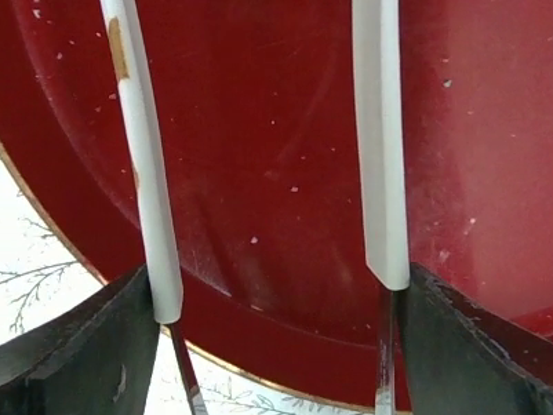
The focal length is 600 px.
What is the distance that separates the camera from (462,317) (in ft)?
0.341

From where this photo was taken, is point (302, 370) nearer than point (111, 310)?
No

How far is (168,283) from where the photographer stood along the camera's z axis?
0.439ft

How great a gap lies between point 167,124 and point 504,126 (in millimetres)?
107

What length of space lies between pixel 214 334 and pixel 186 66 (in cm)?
8.6

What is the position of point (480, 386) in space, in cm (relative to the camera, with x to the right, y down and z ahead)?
(3.0, 2.7, 8.8)

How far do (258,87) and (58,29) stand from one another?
0.202ft

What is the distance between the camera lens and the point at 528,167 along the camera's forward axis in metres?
0.196

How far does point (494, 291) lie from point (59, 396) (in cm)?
16.8

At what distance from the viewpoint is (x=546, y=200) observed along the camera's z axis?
0.659ft

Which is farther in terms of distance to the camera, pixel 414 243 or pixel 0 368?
pixel 414 243

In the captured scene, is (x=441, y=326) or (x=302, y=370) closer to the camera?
(x=441, y=326)

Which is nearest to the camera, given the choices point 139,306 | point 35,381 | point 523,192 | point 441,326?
point 35,381

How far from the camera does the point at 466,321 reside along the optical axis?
0.102 m

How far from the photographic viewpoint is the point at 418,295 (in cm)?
12.7

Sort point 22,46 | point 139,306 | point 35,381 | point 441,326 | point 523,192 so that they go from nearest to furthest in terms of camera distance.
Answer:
1. point 35,381
2. point 441,326
3. point 139,306
4. point 22,46
5. point 523,192

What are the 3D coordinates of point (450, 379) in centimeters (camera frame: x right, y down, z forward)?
(3.0, 3.0, 10.3)

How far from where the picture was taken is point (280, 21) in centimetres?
17.7

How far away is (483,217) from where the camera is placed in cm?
20.2

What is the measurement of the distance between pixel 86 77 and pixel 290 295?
0.324 ft

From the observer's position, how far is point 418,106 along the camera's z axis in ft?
0.615

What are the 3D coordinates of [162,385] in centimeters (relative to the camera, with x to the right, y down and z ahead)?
(-4.4, 6.8, 22.8)

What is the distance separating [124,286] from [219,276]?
0.081 meters
